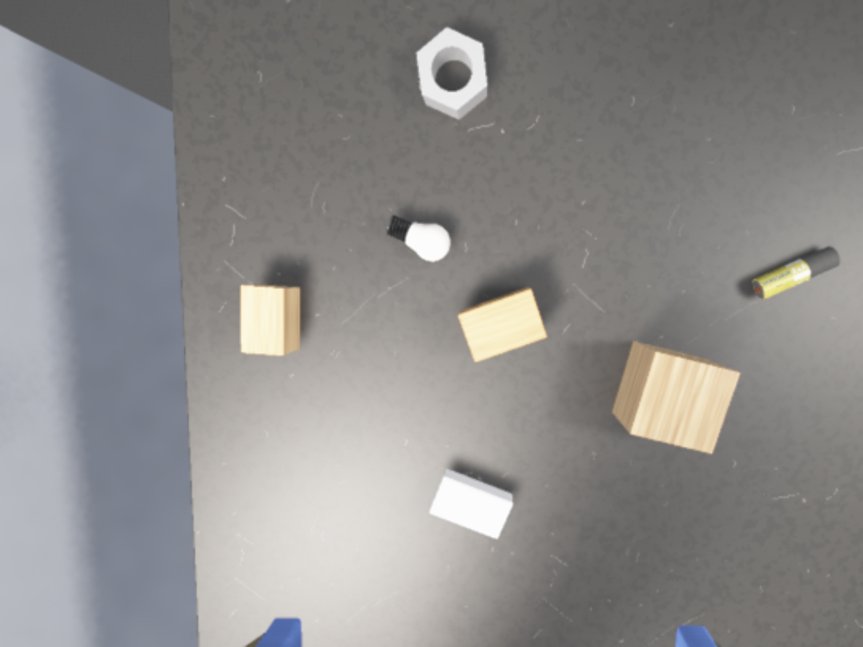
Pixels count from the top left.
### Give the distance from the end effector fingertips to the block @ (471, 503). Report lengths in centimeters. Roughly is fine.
25 cm

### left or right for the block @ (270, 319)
left

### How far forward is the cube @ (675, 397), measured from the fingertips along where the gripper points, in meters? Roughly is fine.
0.21 m

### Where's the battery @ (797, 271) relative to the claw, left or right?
right

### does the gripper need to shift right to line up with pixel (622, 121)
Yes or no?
yes

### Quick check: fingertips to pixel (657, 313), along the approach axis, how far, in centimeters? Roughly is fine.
26 cm

